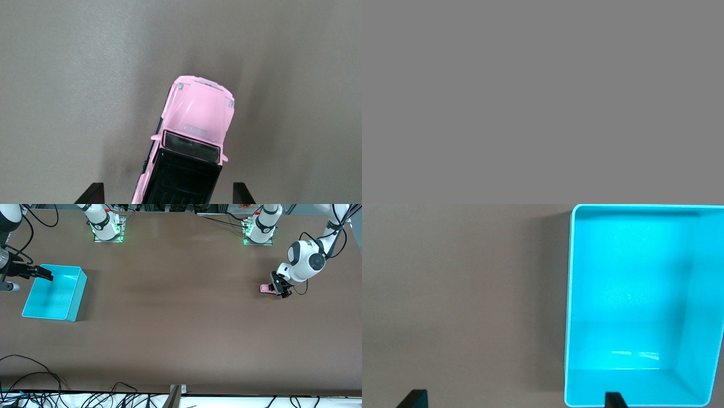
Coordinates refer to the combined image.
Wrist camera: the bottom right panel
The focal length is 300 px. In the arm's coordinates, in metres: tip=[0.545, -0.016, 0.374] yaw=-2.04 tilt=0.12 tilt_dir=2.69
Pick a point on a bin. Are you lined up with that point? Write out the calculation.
Bin: at (715, 304)
Going straight down, the gripper lands at: (529, 272)
Gap right in the picture ≈ 0.291 m
Gap up in the picture ≈ -0.044 m
Picture right, in the arm's axes = (cos(yaw), sin(yaw)) = (cos(-2.04), sin(-2.04)) = (-0.452, -0.892)
Picture up, in the arm's axes = (-sin(yaw), cos(yaw)) = (0.892, -0.452)
Move = gap right × picture right + gap up × picture up = 0.291 × (-0.452, -0.892) + (-0.044) × (0.892, -0.452) = (-0.171, -0.240) m
Goal = tip + move = (0.545, -0.016) + (-0.171, -0.240) = (0.374, -0.256) m
Length of the move = √((-0.171)² + (-0.240)²) = 0.295 m
Lined up (within 0.02 m)? 0.295 ≥ 0.02, so no
